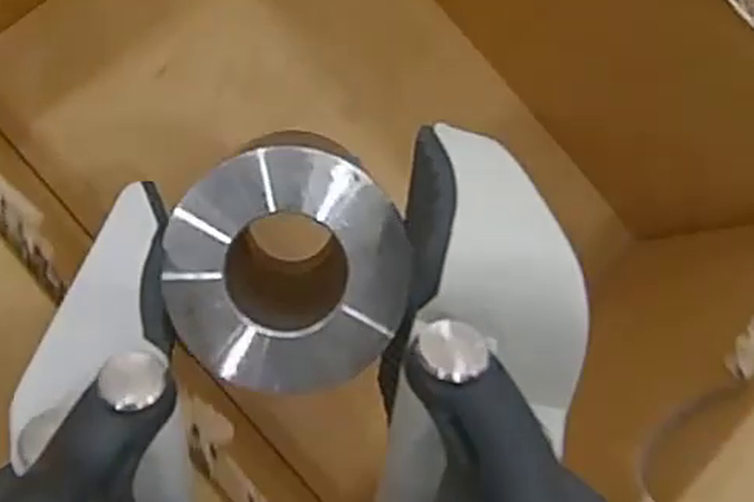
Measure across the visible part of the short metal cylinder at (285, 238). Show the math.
Actual size ≈ 3.8 cm
Opposite edges: (285, 141), (285, 394)
Size in the image = 394 - 141 = 253 px
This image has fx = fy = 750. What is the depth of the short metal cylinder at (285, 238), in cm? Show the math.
Distance = focal length · actual size / size in the image = 750 · 3.8 / 253 = 11.3 cm
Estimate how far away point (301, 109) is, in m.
0.374
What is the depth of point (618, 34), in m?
0.311
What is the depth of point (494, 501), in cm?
7.3
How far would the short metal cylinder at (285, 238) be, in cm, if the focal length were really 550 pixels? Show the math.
Distance = focal length · actual size / size in the image = 550 · 3.8 / 253 = 8.3 cm
